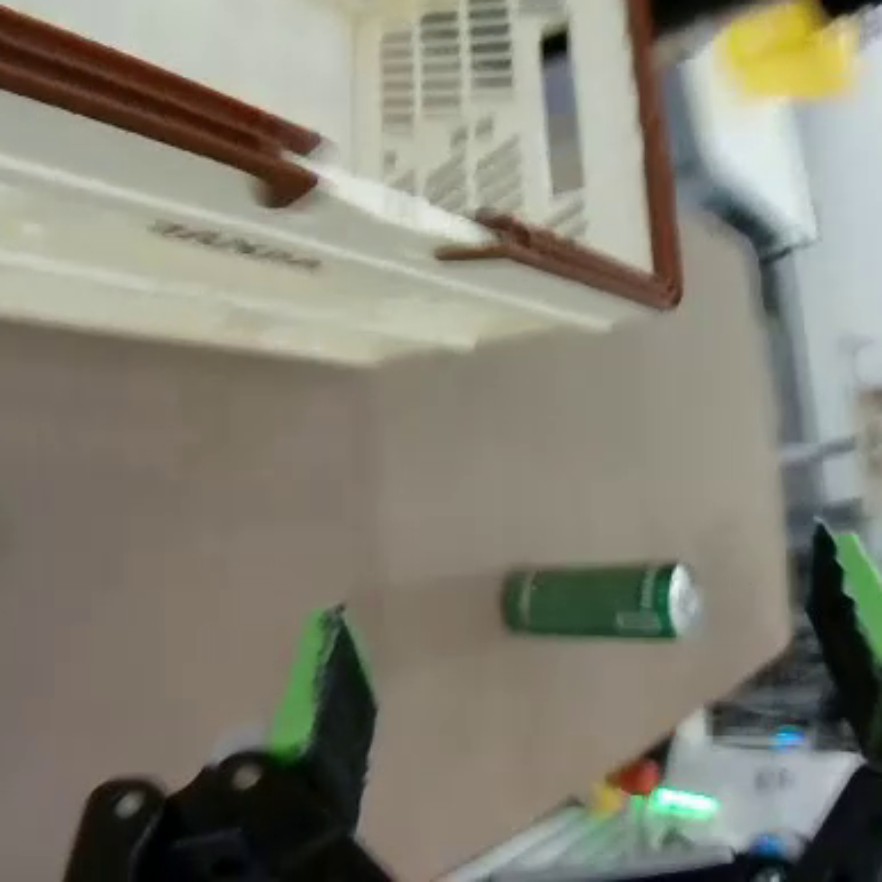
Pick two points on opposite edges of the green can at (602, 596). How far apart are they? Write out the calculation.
Physical size ~ 4.5 cm
Endpoints: (602, 567), (602, 636)
Size in the image = 636 - 567 = 69 px
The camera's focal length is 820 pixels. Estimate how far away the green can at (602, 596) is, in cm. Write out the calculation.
Depth = focal length * physical size / size in the image = 820 * 4.5 / 69 = 53.5 cm
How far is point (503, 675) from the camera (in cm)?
56.7
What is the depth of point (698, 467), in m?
0.918
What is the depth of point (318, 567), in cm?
43.7
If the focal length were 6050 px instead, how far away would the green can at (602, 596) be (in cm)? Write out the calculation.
Depth = focal length * physical size / size in the image = 6050 * 4.5 / 69 = 394.6 cm
